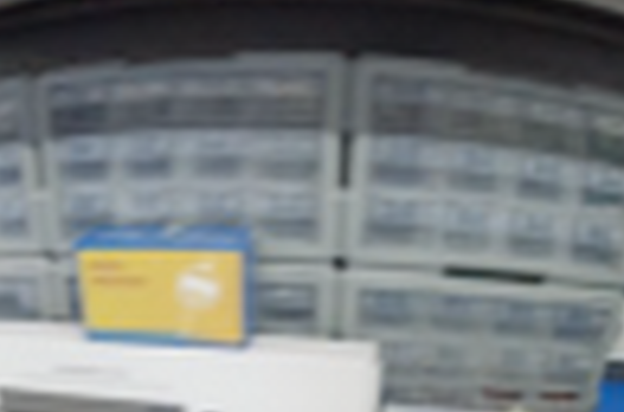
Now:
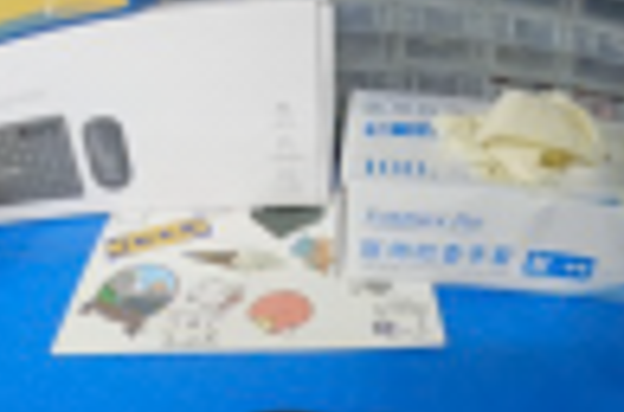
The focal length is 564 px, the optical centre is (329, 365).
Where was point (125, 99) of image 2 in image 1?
[232, 405]
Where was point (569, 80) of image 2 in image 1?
[537, 388]
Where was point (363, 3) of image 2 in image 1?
[397, 339]
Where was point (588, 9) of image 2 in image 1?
[555, 335]
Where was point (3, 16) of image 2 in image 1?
[146, 325]
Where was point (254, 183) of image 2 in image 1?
out of view
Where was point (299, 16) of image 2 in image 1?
[356, 367]
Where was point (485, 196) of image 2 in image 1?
out of view
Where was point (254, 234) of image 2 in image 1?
out of view
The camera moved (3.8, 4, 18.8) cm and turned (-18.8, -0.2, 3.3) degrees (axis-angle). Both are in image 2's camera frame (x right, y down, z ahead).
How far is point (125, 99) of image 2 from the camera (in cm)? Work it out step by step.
Match in image 1: (232, 405)
Lens distortion: too large to triangulate
Depth ~ 30.5 cm
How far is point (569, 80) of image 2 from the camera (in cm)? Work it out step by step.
Match in image 1: (537, 388)
Lens distortion: too large to triangulate
Depth ~ 35.4 cm
